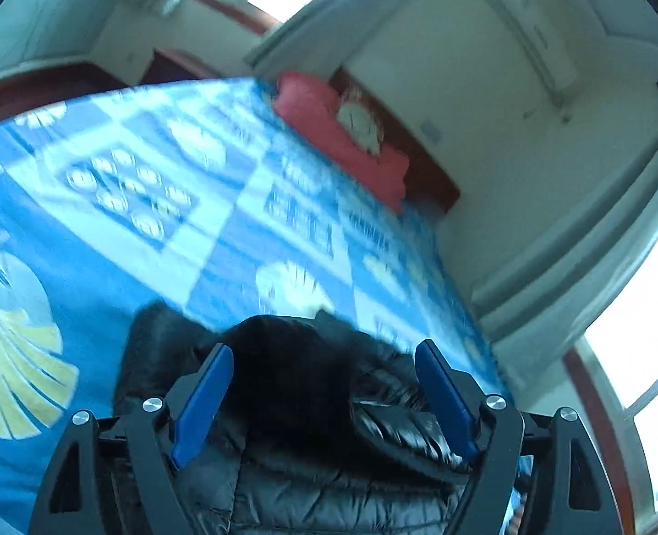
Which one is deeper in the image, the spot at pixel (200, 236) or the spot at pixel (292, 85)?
spot at pixel (292, 85)
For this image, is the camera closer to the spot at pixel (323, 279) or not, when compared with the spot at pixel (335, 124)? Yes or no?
yes
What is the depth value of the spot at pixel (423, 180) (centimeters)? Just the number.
166.4
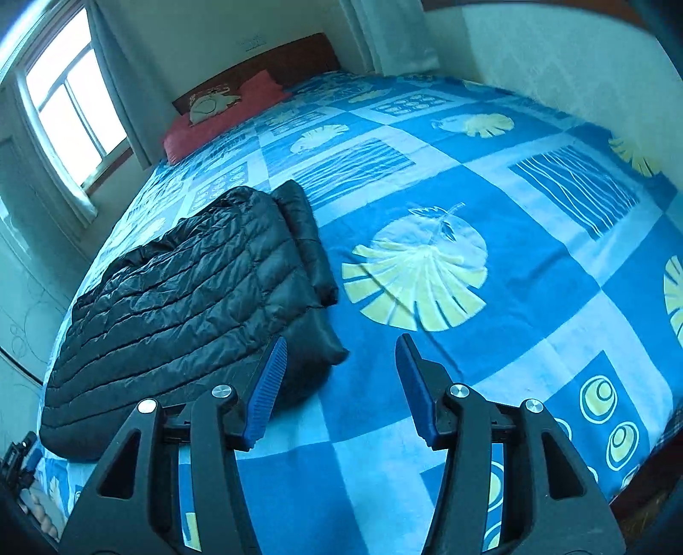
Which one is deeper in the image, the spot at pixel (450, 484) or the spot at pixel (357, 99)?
spot at pixel (357, 99)
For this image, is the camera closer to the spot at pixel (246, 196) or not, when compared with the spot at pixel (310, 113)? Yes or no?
yes
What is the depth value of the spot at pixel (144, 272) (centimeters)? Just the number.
26.2
